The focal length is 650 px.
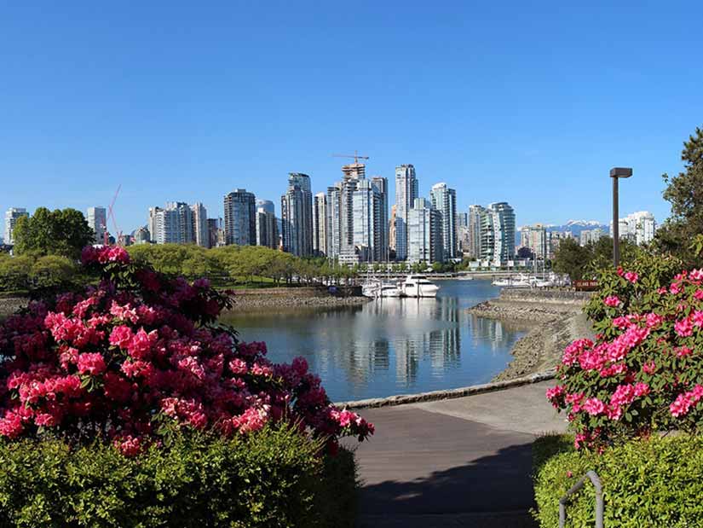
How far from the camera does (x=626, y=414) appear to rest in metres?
5.70

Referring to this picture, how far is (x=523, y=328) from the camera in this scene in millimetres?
53406

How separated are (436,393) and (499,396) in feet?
4.80

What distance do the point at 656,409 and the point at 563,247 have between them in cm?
6700

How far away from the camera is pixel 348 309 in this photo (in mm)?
78875

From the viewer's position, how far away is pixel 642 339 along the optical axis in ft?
19.5

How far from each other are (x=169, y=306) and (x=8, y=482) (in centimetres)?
228

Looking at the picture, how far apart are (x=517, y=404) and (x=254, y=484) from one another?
10.2 m

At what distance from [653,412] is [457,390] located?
9023mm

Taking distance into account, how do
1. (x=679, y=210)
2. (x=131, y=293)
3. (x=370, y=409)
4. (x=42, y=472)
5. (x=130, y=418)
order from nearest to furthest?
(x=42, y=472), (x=130, y=418), (x=131, y=293), (x=370, y=409), (x=679, y=210)

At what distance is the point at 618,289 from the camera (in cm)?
692

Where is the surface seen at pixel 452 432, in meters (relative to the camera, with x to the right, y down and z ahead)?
(1.79, 2.97, 11.48)

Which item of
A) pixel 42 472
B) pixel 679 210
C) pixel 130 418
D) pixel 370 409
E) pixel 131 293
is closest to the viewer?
pixel 42 472

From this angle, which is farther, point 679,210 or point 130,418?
point 679,210

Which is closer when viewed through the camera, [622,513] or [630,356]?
[622,513]

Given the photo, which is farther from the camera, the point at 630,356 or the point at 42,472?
the point at 630,356

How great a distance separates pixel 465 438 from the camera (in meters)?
11.0

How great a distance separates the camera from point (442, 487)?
27.6ft

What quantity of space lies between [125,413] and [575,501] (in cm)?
367

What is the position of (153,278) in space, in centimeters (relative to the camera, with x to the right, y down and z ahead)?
(-193, 14, 634)

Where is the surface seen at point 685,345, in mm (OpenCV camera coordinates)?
(2949, 722, 5734)

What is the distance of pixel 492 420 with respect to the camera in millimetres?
12328

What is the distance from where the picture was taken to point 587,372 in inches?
240
